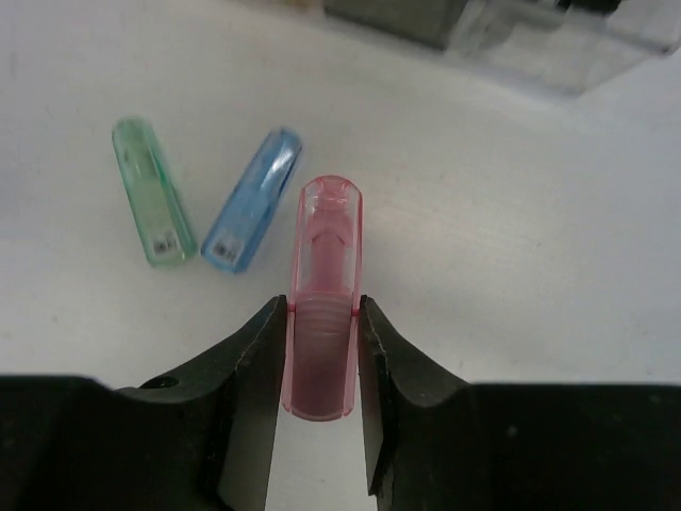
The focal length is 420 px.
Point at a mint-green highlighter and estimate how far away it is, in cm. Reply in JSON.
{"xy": [166, 238], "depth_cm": 22.9}
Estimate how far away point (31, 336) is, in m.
0.248
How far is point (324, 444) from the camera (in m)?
0.243
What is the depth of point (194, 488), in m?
0.062
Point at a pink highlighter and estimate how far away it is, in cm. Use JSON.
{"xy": [320, 367], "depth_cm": 14.1}
